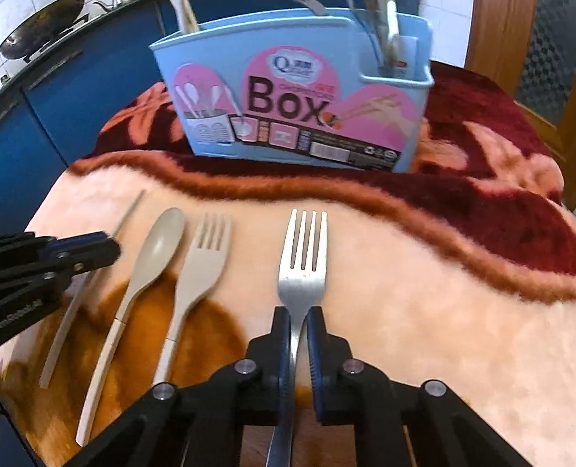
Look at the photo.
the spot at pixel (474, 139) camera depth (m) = 0.194
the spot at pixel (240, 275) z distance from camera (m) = 0.142
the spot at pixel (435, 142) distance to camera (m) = 0.201
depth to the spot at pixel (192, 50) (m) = 0.136
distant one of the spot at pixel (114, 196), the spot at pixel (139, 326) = spot at pixel (114, 196)
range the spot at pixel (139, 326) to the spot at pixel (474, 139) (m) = 0.300
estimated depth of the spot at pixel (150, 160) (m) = 0.222
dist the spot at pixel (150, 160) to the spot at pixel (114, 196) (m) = 0.048
